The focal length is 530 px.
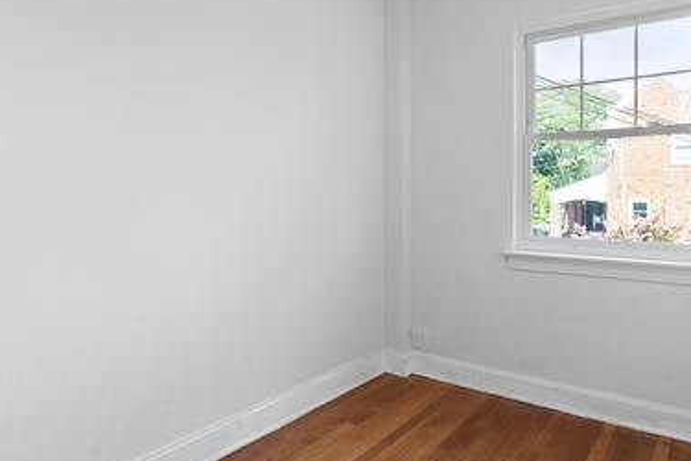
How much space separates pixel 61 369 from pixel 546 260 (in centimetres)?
239

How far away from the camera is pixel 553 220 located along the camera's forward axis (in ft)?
9.89

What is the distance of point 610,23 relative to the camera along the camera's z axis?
9.00 feet

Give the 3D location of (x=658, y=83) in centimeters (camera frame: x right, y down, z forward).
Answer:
(160, -75, 265)

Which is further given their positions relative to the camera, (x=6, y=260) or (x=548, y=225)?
(x=548, y=225)

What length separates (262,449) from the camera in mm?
2545

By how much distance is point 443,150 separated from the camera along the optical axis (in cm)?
328

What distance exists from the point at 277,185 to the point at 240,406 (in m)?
1.09

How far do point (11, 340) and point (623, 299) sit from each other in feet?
8.92

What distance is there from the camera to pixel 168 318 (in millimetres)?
2237

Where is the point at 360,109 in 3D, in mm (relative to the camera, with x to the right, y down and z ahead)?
(94, -758, 3259)

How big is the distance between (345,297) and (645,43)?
7.03 feet

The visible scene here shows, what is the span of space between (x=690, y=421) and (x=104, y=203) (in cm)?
282

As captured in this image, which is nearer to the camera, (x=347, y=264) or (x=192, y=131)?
(x=192, y=131)

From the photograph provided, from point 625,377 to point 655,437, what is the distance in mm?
298

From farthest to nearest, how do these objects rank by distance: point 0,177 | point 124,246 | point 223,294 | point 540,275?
point 540,275
point 223,294
point 124,246
point 0,177

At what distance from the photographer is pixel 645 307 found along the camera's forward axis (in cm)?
268

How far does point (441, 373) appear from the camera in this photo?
337cm

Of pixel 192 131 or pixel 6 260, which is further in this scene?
pixel 192 131

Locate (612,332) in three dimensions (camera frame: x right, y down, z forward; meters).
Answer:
(1.40, 0.53, 2.79)

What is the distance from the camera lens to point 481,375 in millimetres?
3211

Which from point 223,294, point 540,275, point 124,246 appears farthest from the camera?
point 540,275

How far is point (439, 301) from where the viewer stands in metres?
3.37
